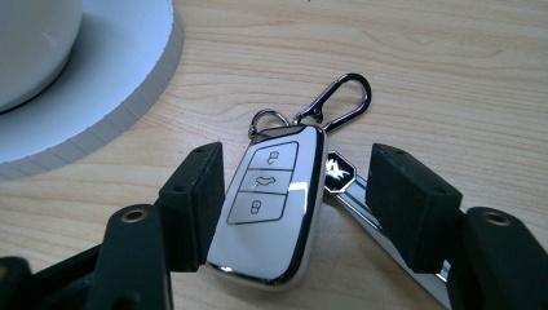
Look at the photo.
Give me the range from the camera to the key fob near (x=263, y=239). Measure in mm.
around 100 mm
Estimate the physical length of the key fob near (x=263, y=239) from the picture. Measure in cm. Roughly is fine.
around 6 cm
